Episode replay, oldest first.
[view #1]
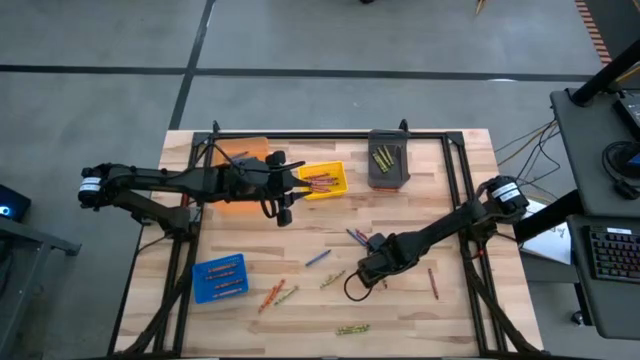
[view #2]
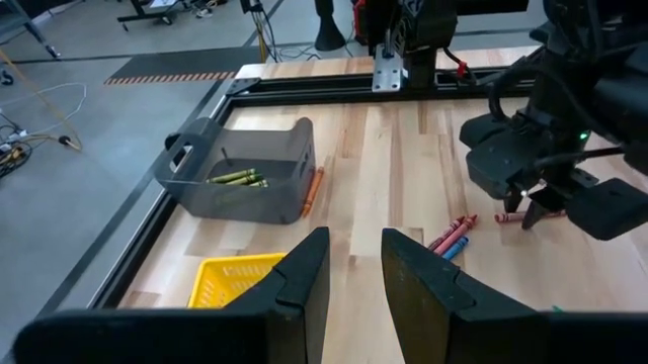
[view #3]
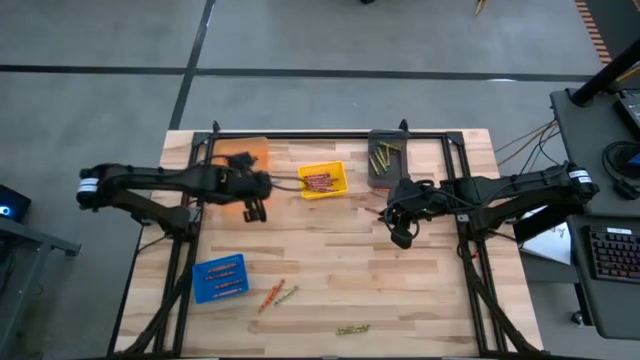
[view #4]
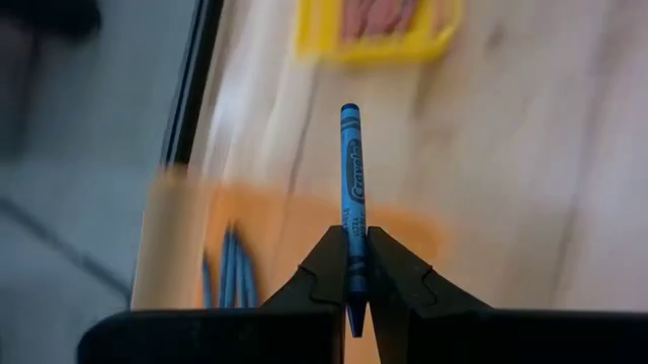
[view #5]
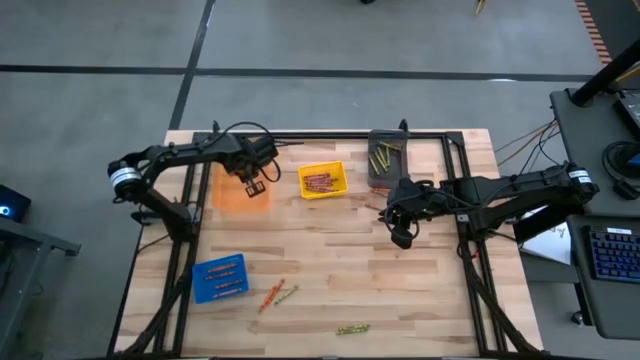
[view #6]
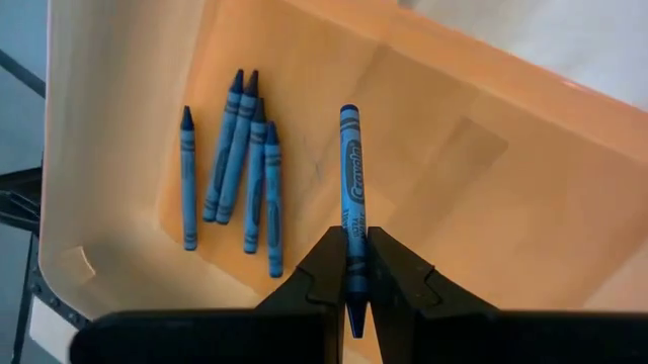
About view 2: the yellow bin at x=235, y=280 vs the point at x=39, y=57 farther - The point at x=39, y=57
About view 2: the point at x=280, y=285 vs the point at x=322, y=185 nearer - The point at x=280, y=285
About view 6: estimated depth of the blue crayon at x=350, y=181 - 10.4 cm
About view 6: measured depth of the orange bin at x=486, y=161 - 14.7 cm
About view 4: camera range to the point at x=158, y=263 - 30.7 cm
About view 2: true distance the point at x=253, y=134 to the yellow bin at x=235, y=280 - 23.5 cm
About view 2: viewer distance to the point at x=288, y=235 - 42.8 cm
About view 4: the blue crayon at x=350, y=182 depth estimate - 10.5 cm
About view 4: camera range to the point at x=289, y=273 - 29.9 cm
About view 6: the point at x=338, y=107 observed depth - 16.1 cm
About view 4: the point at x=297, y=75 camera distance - 30.8 cm
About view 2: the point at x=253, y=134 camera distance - 50.9 cm
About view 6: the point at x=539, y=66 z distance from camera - 13.1 cm
